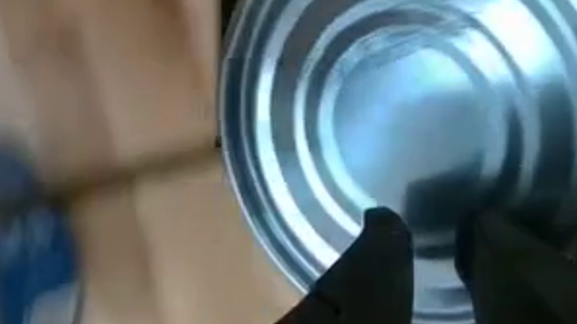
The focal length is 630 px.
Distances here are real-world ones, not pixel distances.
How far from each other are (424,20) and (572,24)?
0.024 meters

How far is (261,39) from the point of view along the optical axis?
0.382ft

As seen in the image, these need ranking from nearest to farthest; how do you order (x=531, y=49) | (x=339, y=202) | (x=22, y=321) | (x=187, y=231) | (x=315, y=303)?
(x=315, y=303), (x=531, y=49), (x=339, y=202), (x=187, y=231), (x=22, y=321)

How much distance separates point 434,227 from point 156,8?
0.312 ft

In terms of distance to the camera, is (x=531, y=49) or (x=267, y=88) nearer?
(x=531, y=49)

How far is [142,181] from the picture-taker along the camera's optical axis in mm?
184

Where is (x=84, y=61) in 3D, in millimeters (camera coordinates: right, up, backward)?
(-56, 28, -184)

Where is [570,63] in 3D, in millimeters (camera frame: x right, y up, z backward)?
(44, 16, -93)

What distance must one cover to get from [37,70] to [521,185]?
15.0cm

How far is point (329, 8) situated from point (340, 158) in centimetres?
2.7

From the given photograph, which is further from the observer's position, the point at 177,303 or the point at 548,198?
the point at 177,303

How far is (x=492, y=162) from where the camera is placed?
0.337 feet

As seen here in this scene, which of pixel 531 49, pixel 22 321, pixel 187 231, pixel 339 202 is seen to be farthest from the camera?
pixel 22 321

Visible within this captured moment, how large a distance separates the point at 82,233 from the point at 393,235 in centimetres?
13.6

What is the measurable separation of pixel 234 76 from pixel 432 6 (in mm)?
40

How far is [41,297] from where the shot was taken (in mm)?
213

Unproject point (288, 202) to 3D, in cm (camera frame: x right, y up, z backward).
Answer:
(0.1, -0.8, -12.1)

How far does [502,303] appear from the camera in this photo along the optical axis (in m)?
0.083

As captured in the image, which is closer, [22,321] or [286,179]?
[286,179]

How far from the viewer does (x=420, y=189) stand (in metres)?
0.110

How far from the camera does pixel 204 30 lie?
0.515ft

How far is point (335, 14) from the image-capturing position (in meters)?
0.109

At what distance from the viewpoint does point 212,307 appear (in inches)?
7.17
